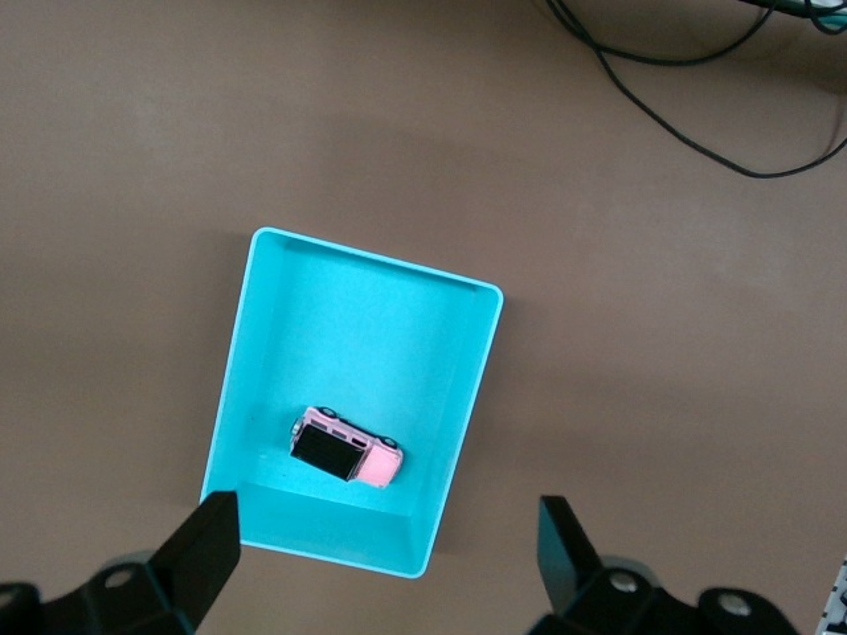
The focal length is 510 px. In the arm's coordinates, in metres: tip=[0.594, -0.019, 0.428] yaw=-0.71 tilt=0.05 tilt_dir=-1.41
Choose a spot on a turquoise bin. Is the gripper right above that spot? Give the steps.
Turquoise bin: at (368, 336)
Where the gripper would land: (400, 318)
Gap right in the picture ≈ -0.037 m
Gap up in the picture ≈ -0.021 m
Picture right, in the arm's axes = (cos(yaw), sin(yaw)) = (cos(-0.71), sin(-0.71)) = (0.758, -0.652)
Picture up, in the arm's axes = (-sin(yaw), cos(yaw)) = (0.652, 0.758)
Move = gap right × picture right + gap up × picture up = -0.037 × (0.758, -0.652) + (-0.021) × (0.652, 0.758) = (-0.042, 0.008) m
Goal = tip + move = (0.594, -0.019) + (-0.042, 0.008) = (0.552, -0.011) m
Length of the move = √((-0.042)² + 0.008²) = 0.043 m
Lined up (within 0.02 m)? 0.043 ≥ 0.02, so no
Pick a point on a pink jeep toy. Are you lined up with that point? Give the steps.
Pink jeep toy: at (327, 442)
Where the gripper would land: (400, 318)
Gap right in the picture ≈ -0.081 m
Gap up in the picture ≈ -0.126 m
Picture right, in the arm's axes = (cos(yaw), sin(yaw)) = (cos(-0.71), sin(-0.71)) = (0.758, -0.652)
Picture up, in the arm's axes = (-sin(yaw), cos(yaw)) = (0.652, 0.758)
Move = gap right × picture right + gap up × picture up = -0.081 × (0.758, -0.652) + (-0.126) × (0.652, 0.758) = (-0.144, -0.043) m
Goal = tip + move = (0.594, -0.019) + (-0.144, -0.043) = (0.450, -0.062) m
Length of the move = √((-0.144)² + (-0.043)²) = 0.150 m
Lined up (within 0.02 m)? 0.150 ≥ 0.02, so no
